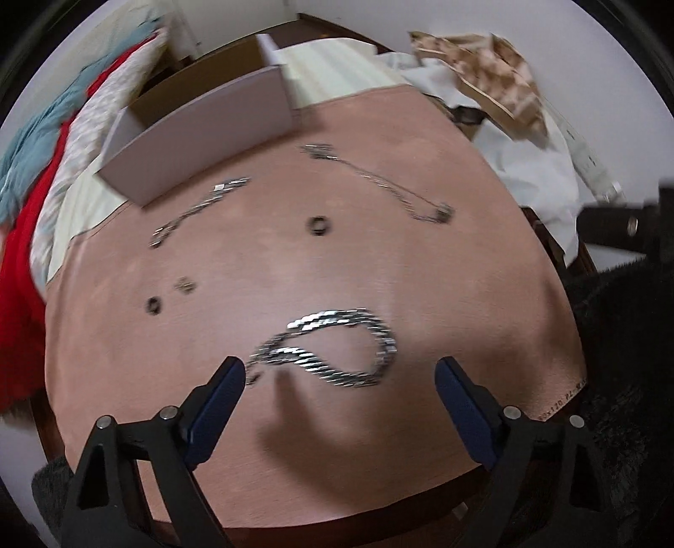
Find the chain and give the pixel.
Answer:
[333,352]

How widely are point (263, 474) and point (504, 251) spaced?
0.220 meters

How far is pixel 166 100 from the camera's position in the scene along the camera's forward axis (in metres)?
0.187

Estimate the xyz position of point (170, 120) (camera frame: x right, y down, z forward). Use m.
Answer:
(-0.124, -0.122, 0.131)

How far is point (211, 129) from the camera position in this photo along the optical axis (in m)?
0.158

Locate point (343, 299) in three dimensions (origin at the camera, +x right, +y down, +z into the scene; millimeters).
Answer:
(2, 8, 155)

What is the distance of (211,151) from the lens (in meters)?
0.179

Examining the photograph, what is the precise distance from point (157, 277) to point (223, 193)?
0.289 feet

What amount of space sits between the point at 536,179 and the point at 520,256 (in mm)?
504

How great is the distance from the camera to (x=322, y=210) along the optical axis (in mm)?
173

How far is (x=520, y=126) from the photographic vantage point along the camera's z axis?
0.422 meters

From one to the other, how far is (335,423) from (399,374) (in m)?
0.047

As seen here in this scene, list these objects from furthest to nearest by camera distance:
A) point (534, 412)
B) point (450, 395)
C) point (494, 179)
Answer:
1. point (494, 179)
2. point (534, 412)
3. point (450, 395)

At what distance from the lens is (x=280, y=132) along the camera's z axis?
191 millimetres

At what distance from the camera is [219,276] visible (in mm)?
167

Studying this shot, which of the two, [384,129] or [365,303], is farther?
[384,129]

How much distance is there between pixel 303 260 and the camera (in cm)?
16.4

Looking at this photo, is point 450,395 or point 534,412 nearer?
point 450,395
